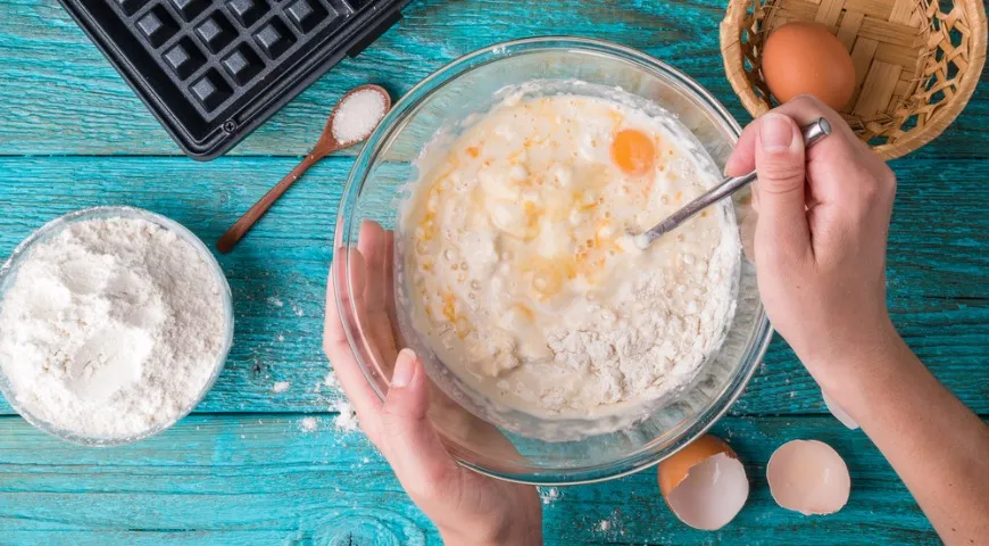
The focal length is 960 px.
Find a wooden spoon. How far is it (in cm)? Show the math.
Pixel: (300, 170)
Opposite edges: (218, 249), (384, 90)
Span in pixels = √((384 − 218)² + (249 − 90)²) = 230 px
Actual span ≈ 13.6 cm
Distance from the camera = focal length × actual span / span in pixels = 960 × 13.6 / 230 = 56.8 cm
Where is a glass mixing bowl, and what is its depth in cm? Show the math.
Pixel: (524, 430)
Opposite edges: (480, 51), (609, 478)
Span in pixels = √((609 − 480)² + (478 − 51)²) = 446 px
Actual span ≈ 24.3 cm
Distance from the camera = focal length × actual span / span in pixels = 960 × 24.3 / 446 = 52.3 cm
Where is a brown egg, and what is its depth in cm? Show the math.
Pixel: (807, 64)
Opposite edges: (766, 42), (854, 89)
Span in pixels = √((854 − 766)² + (89 − 42)²) = 100 px
Actual span ≈ 5.4 cm
Distance from the camera = focal length × actual span / span in pixels = 960 × 5.4 / 100 = 51.8 cm
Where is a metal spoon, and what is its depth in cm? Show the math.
Pixel: (722, 190)
Opposite edges: (636, 245), (829, 124)
Span in pixels = √((829 − 636)² + (245 − 124)²) = 228 px
Actual span ≈ 11.0 cm
Distance from the camera = focal length × actual span / span in pixels = 960 × 11.0 / 228 = 46.3 cm
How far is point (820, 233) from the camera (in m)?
0.45
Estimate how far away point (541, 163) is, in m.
0.53
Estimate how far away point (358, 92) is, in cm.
56.4
